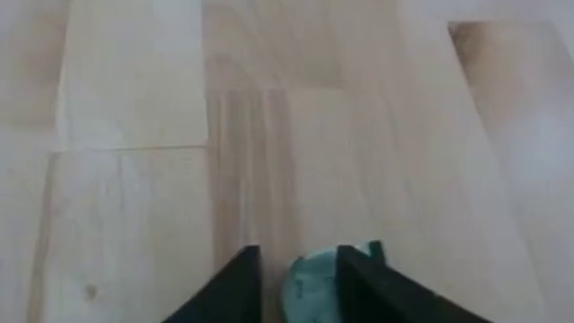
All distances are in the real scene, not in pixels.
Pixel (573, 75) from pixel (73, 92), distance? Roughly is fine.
Just about 17 centimeters.

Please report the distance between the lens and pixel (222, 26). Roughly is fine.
Looks like 14 centimeters.

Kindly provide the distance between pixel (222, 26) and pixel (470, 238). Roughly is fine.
Best guess: 10 centimeters.

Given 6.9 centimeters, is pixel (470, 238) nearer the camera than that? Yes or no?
No

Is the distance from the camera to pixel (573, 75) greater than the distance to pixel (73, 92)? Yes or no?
Yes

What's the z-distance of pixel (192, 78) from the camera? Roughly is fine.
That's 13 centimeters.

